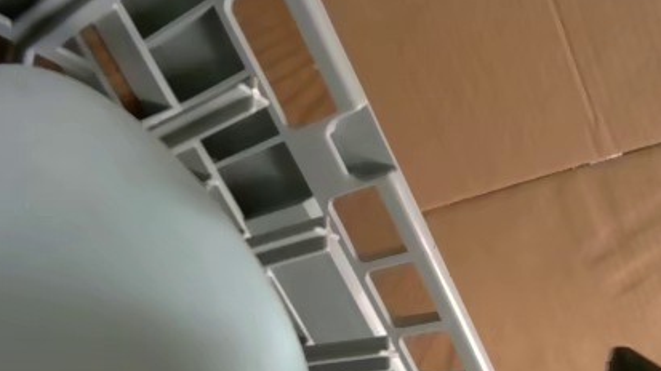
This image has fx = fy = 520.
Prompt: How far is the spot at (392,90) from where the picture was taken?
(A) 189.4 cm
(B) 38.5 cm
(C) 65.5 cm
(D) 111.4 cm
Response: B

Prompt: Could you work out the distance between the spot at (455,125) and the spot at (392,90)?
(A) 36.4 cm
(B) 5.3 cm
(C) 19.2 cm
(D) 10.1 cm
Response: B

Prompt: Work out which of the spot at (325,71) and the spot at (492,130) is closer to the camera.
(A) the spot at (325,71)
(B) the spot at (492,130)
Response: A

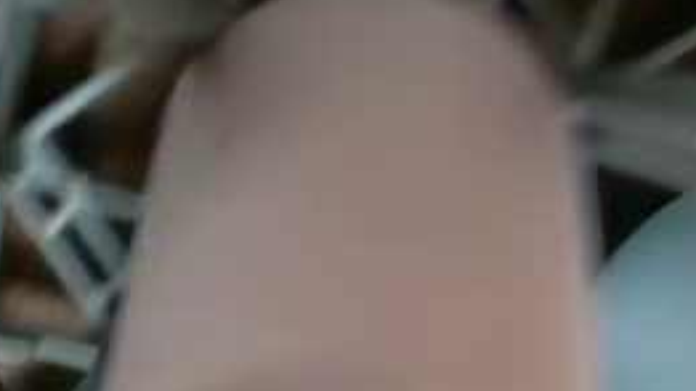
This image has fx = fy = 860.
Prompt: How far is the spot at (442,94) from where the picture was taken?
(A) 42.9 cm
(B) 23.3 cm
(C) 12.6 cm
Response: C

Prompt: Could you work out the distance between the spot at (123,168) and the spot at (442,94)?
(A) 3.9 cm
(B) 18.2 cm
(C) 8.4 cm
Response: C

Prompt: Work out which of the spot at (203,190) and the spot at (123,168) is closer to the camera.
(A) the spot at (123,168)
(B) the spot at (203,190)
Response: B

